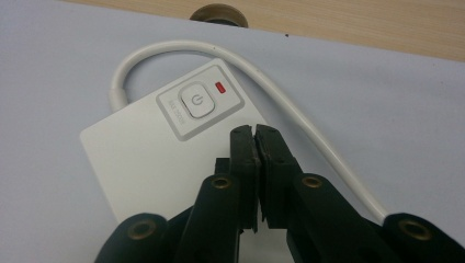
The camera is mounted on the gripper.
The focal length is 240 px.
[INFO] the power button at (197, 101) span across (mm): 12
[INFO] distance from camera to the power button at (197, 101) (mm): 120
